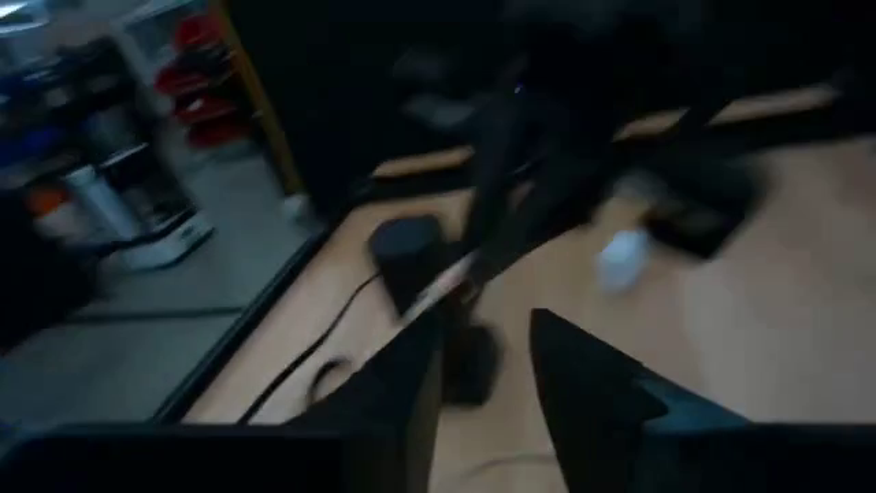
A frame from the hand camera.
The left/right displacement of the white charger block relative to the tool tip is 0.16 m right.
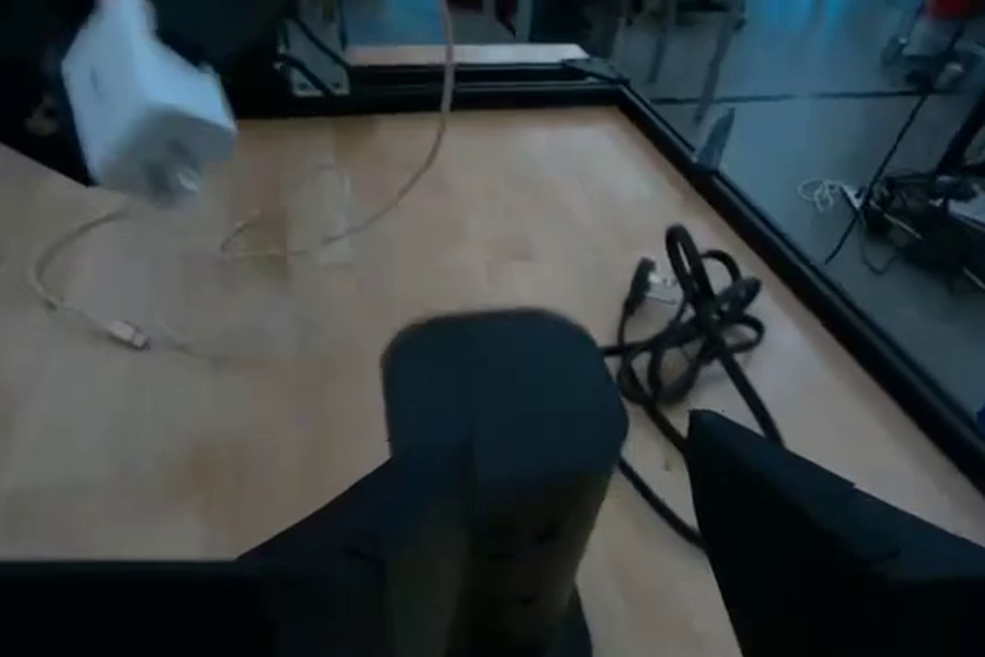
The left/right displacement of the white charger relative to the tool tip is 0.11 m left.
